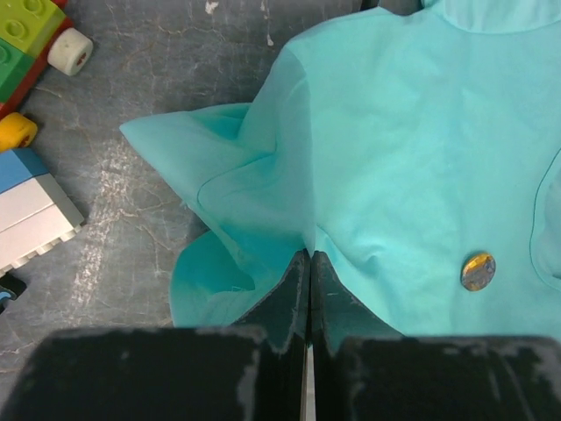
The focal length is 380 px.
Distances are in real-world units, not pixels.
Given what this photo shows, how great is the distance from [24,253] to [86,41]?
137mm

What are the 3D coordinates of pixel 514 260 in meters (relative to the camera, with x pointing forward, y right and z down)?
(0.393, 0.257, 0.055)

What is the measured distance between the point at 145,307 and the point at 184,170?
0.12 meters

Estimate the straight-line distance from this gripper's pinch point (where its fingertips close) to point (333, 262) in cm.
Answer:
17.8

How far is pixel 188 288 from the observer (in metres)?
0.28

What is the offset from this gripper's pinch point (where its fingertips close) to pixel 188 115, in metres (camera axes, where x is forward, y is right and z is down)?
(0.115, -0.074, -0.084)

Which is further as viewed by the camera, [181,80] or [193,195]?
[181,80]

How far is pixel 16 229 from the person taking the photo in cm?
24.6

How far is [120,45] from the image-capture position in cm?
27.0

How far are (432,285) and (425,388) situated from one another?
0.37 meters

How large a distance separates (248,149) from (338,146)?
0.10m

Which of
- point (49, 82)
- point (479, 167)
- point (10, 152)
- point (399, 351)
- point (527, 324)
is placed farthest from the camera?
point (527, 324)

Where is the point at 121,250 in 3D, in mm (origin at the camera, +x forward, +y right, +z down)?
(294, -118, 30)

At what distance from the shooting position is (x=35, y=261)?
28.1 centimetres

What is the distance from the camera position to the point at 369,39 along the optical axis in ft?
0.97

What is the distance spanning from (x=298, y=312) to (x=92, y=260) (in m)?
0.25

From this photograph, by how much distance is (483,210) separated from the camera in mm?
370

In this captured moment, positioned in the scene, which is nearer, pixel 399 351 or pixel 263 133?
pixel 399 351

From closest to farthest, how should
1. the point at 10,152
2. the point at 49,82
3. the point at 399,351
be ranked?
the point at 399,351
the point at 10,152
the point at 49,82

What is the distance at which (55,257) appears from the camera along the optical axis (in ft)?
0.93

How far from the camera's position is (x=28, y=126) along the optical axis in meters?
0.25

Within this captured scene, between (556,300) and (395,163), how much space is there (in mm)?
286

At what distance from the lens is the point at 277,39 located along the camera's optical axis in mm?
295

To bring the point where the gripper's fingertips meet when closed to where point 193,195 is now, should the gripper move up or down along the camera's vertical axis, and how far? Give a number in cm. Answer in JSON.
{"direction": "up", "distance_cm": 2.9}

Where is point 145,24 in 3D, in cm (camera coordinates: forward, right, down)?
(27.1, -9.2, -12.9)

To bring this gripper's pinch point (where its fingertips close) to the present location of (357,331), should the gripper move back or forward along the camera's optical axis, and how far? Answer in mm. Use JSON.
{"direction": "back", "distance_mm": 75}

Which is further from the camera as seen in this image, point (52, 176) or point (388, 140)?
point (388, 140)
